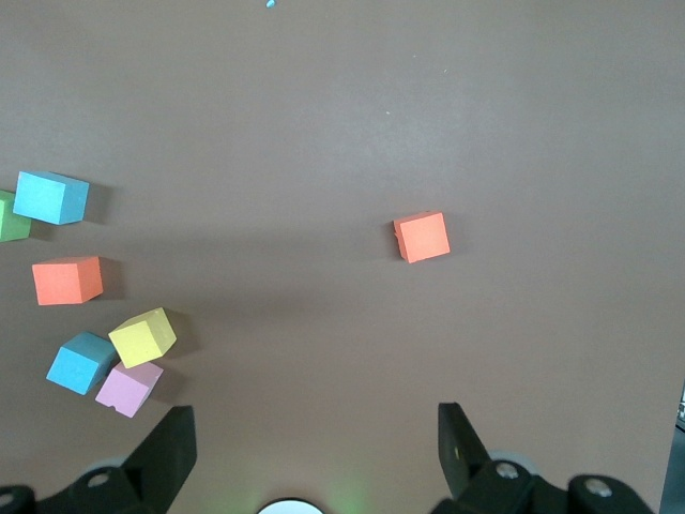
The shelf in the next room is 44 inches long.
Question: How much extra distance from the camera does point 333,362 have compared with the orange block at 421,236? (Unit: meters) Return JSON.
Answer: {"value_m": 0.09}

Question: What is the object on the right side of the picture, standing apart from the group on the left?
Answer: An orange block

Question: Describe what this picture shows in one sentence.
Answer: Several colored blocks lie on a plain gray-brown surface, with the black fingers of a gripper visible along the bottom edge.

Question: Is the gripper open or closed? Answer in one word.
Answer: Open

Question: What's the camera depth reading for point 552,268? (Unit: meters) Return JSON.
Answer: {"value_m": 0.66}

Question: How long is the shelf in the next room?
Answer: 44 inches

